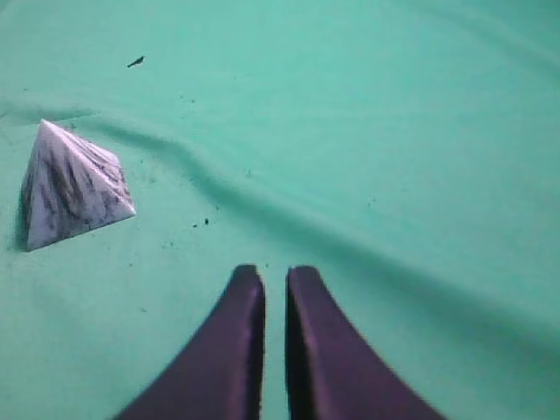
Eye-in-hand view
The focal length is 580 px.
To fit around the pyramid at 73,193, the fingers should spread 2.2in.
